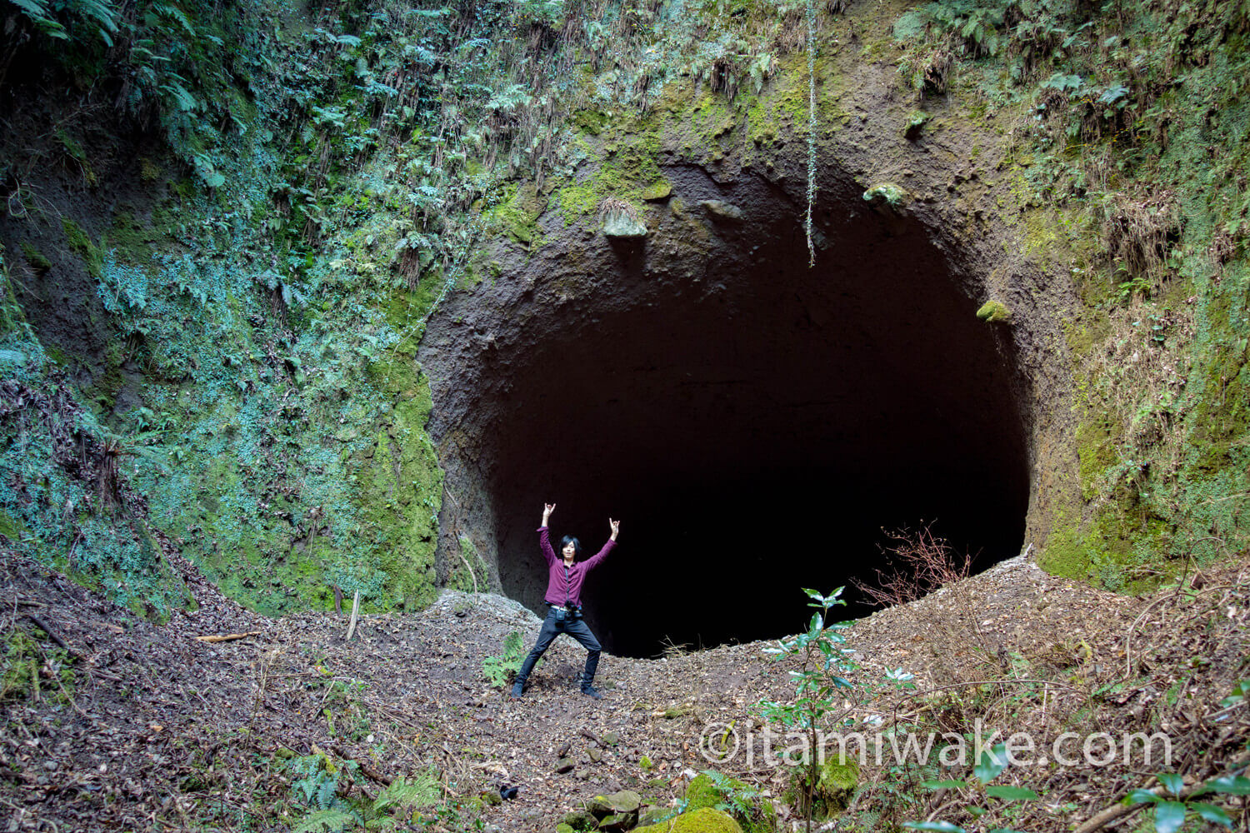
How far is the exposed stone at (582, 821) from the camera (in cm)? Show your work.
Edge pixels: (561, 819), (598, 821)
True span ≈ 19.3 cm
Span in pixels = √((598 - 561)² + (821 - 819)²) = 37 px
Focal length ≈ 710 px
Depth = focal length · true span / span in pixels = 710 · 19.3 / 37 = 370.4 cm
